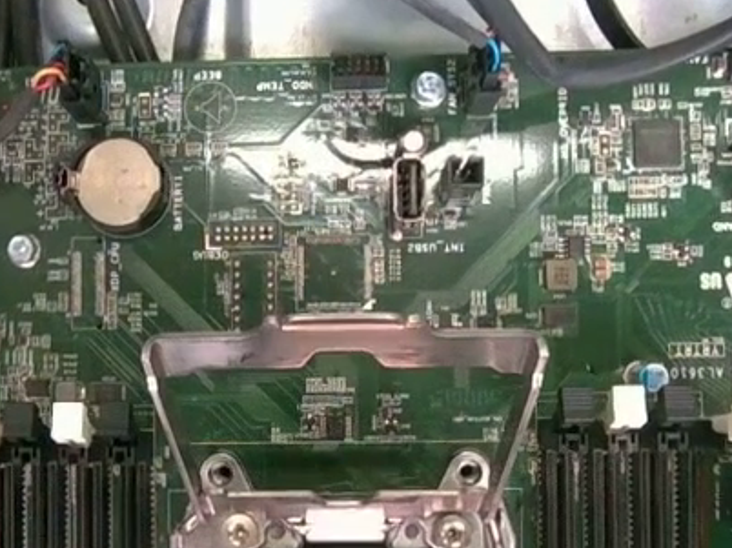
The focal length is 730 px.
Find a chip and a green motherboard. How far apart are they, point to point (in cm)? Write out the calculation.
Chip: pixel (656, 137), depth ≈ 16.3 cm
Green motherboard: pixel (685, 226), depth ≈ 16.2 cm
Offset across the image ≈ 2.1 cm
Depth offset = 16.3 - 16.2 = 0.1 cm
Straight-line distance = sqrt(offset across the image^2 + depth offset^2) = sqrt(2.1^2 + 0.1^2) = 2.1 cm
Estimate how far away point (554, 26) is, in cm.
17.8
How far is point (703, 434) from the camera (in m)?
0.15
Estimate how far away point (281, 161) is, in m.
0.17
